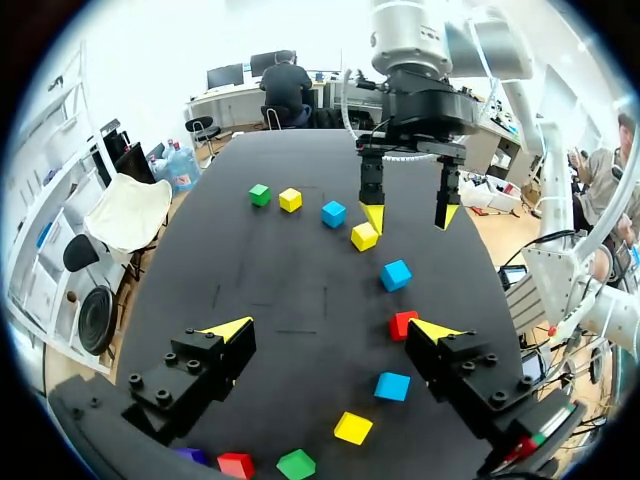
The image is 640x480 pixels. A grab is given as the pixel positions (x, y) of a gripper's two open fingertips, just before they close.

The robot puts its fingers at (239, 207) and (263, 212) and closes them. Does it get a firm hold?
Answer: No

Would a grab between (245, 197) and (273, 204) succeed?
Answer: Yes

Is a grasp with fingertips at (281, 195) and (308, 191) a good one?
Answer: No

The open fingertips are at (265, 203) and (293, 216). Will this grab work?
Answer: No

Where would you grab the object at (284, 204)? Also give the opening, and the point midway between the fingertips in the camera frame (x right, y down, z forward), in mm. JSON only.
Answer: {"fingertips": [[277, 197], [304, 212]], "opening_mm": 75, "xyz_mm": [-76, -78, 396]}

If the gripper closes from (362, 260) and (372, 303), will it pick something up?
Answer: No

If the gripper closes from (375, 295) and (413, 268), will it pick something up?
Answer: Yes

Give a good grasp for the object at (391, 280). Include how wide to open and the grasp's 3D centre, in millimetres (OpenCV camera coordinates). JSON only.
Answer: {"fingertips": [[385, 260], [401, 299]], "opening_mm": 70, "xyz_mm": [94, 51, 300]}

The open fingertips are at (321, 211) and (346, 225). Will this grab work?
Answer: Yes

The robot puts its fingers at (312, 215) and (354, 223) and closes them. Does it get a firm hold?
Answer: Yes

